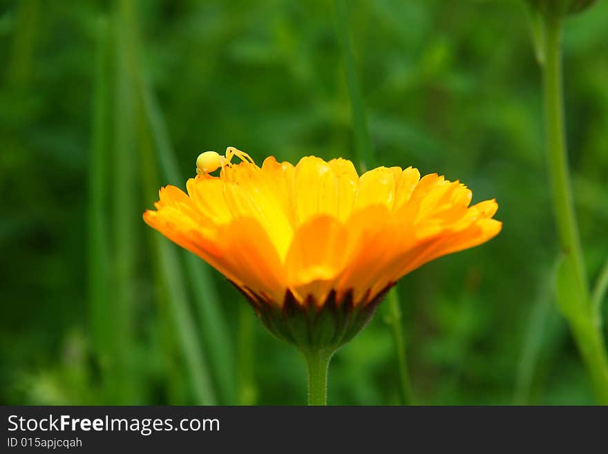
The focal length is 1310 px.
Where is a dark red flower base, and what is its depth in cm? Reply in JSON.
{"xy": [316, 318], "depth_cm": 20.0}
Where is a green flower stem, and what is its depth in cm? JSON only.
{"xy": [318, 376], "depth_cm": 20.1}
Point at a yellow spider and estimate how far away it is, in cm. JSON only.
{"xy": [218, 159], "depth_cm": 21.8}
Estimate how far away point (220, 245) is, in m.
0.184
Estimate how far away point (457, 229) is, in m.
0.184
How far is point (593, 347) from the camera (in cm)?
26.3
